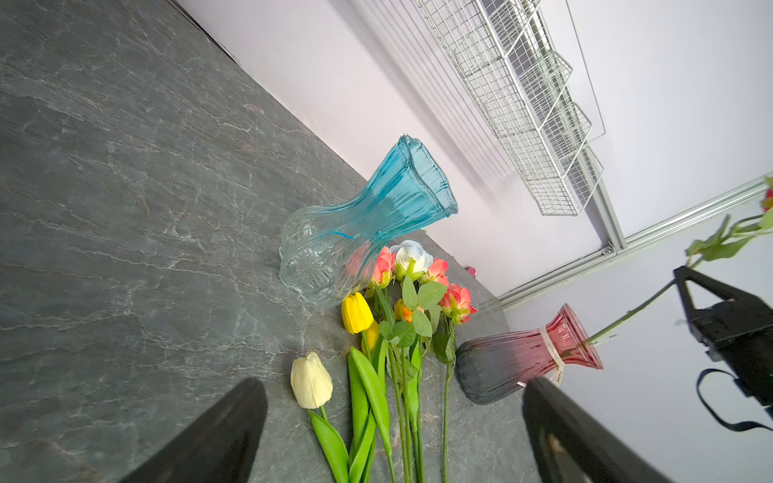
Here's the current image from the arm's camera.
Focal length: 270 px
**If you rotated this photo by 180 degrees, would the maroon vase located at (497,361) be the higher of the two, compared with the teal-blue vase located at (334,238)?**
yes

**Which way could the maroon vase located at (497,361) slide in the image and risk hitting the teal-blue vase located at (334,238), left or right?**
left

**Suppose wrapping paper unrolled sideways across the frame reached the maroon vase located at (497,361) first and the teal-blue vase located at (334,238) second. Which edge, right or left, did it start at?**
right

